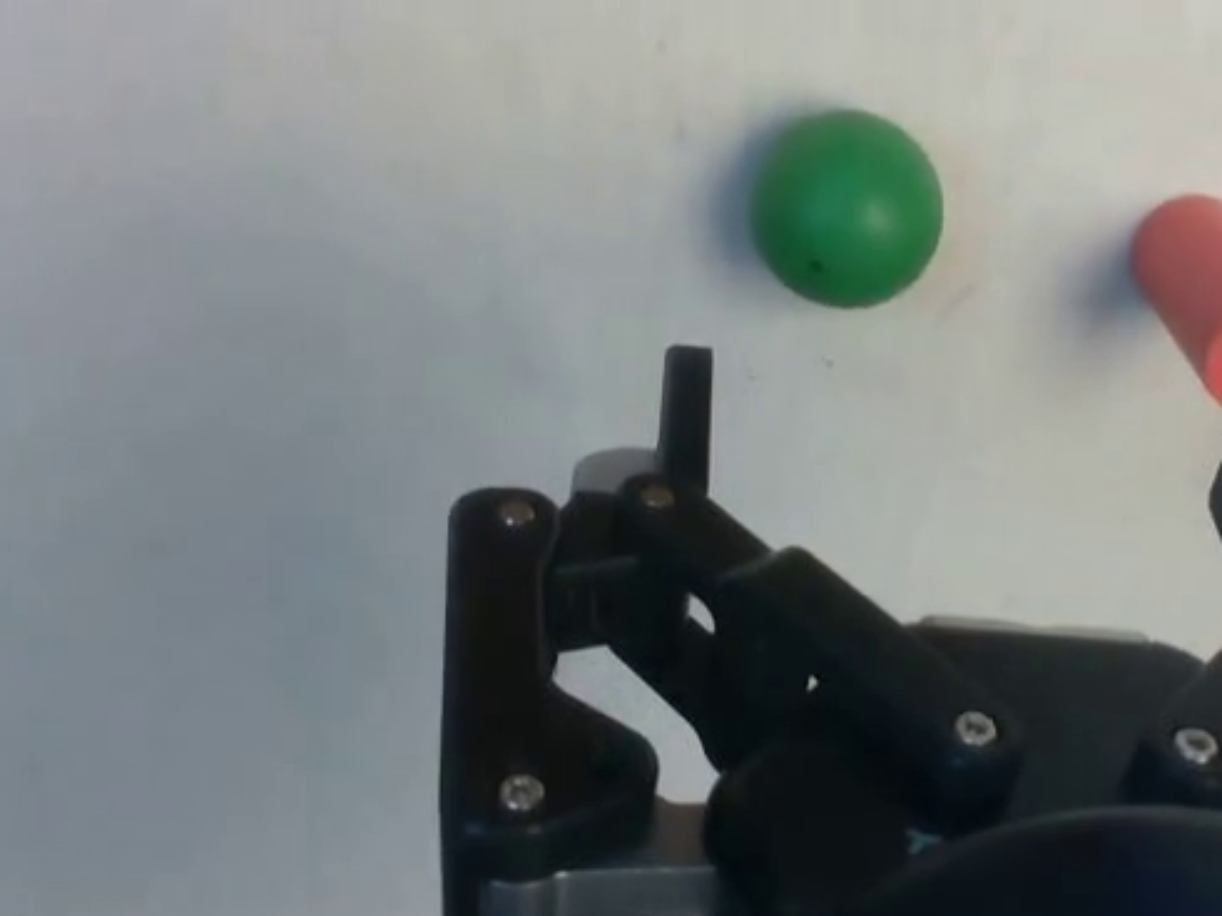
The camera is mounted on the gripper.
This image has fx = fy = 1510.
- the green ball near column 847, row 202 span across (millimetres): 42
